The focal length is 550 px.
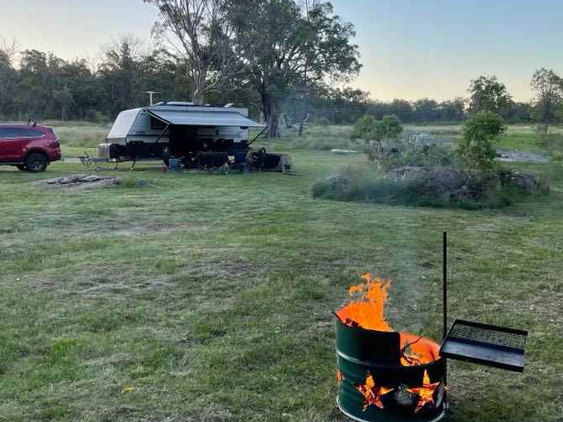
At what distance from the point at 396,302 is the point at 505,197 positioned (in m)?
7.50

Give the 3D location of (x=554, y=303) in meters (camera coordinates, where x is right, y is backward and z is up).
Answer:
(2.44, -5.08, -0.83)

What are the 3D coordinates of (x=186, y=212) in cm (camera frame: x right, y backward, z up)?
(-168, -970, -3)

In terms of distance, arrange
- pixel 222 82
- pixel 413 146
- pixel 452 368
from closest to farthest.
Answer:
1. pixel 452 368
2. pixel 413 146
3. pixel 222 82

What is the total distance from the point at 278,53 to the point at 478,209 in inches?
1304

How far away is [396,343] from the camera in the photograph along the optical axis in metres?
2.84

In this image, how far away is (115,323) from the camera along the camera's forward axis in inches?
168

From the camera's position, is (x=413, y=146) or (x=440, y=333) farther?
(x=413, y=146)

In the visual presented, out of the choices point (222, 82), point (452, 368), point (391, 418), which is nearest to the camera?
point (391, 418)

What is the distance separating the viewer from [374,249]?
7.05 meters

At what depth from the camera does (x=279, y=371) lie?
3558mm

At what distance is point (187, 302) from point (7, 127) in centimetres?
1441

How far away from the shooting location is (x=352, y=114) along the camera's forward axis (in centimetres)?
2781

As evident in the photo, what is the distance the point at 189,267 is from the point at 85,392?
2.68 meters

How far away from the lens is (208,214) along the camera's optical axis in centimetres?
957

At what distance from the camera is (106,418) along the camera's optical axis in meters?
2.92

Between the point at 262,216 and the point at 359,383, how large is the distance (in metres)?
6.54

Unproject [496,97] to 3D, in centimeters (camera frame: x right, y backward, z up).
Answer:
(633, -1653, 337)

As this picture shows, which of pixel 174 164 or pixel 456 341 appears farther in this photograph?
pixel 174 164

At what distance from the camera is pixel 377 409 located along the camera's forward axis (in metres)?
2.94

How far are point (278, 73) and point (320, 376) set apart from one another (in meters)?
40.1

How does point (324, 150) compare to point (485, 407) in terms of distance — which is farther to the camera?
point (324, 150)

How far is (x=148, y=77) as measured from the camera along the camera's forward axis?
5971cm
